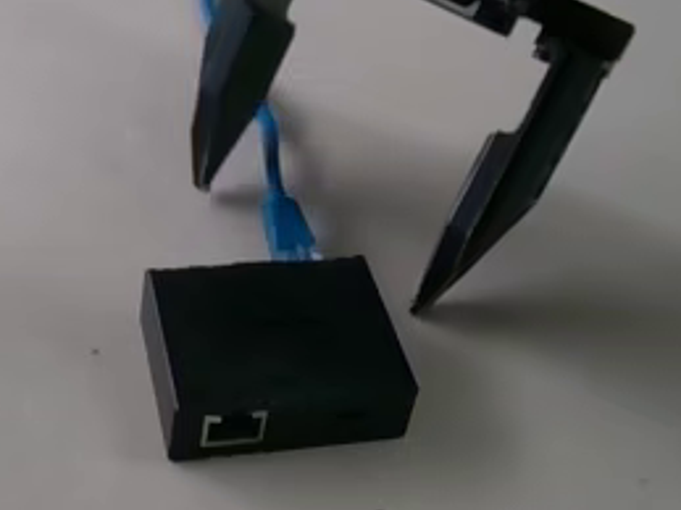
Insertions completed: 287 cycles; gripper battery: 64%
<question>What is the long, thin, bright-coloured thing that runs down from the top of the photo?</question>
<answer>It is a blue network cable with a plug on its end.</answer>
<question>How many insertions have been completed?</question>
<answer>287 cycles</answer>
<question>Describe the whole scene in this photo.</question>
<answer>A black box with an open socket on its near side sits on a plain, pale surface, with a blue cable plugged into its far side. The two dark, pointed fingers of a gripper reach in from the top, spread apart above the box.</answer>
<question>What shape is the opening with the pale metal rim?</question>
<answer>It is roughly rectangular.</answer>
<question>Is the empty port at (235, 427) less than 370 mm from the camera? Answer yes or no.</question>
<answer>Yes.</answer>
